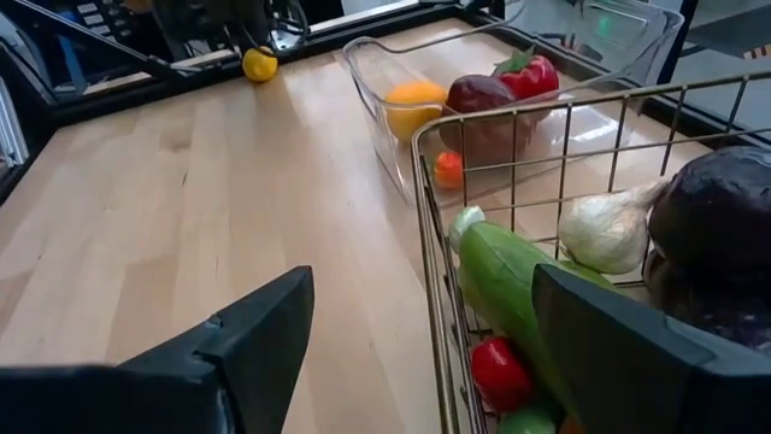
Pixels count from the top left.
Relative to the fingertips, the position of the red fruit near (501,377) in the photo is lower.
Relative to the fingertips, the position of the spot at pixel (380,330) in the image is lower.
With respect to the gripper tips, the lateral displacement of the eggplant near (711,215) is 137 mm to the right.
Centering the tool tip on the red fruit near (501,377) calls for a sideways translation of 43 mm to the right.
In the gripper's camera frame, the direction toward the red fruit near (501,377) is down.
